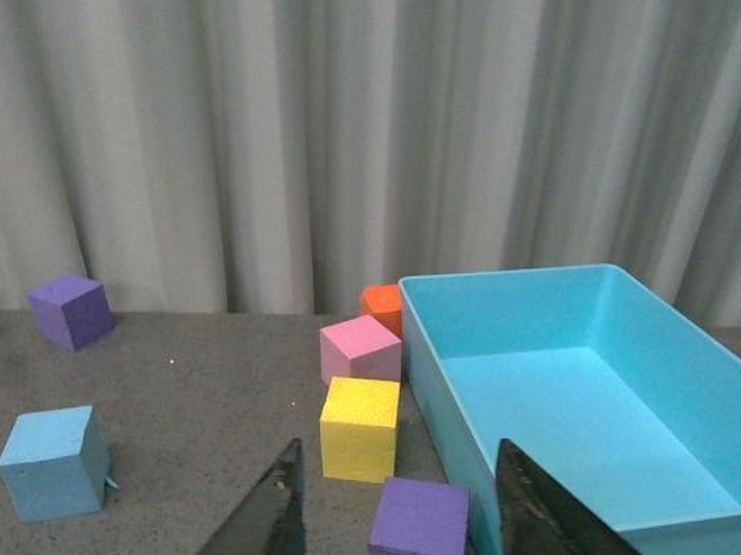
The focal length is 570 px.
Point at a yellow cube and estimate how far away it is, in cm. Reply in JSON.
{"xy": [359, 422], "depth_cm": 42.8}
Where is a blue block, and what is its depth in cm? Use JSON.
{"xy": [53, 462], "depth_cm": 40.6}
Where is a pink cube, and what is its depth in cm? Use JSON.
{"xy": [359, 348], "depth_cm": 52.6}
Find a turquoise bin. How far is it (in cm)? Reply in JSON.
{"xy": [570, 363], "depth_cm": 61.3}
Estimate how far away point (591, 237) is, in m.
0.664
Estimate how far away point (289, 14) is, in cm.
55.0
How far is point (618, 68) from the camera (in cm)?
57.9
